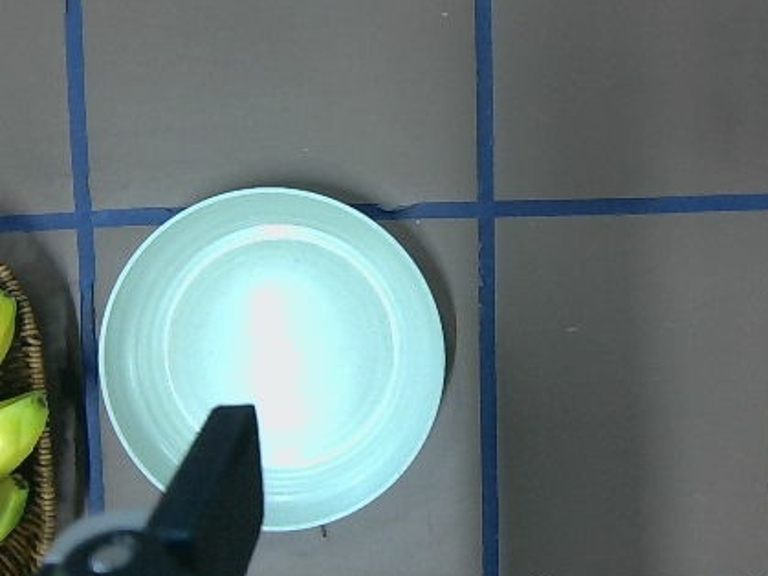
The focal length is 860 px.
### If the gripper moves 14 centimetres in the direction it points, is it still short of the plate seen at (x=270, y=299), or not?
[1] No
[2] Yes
2

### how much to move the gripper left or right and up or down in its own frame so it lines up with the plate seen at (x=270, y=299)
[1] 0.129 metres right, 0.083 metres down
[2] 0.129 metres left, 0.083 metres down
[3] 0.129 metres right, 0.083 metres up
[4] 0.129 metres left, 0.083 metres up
2

